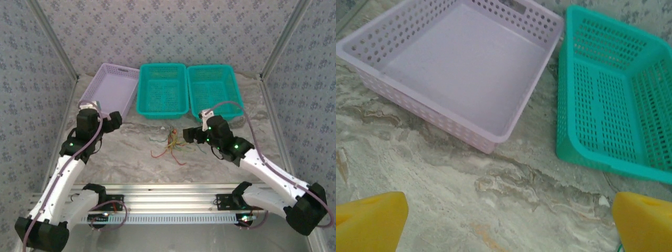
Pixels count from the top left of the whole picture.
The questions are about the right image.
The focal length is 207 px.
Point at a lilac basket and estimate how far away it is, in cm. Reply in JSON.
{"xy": [457, 68], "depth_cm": 39.9}
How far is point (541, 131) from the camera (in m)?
0.388
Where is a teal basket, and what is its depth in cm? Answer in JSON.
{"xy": [598, 105], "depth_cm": 45.8}
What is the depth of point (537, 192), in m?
0.331
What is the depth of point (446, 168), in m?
0.310
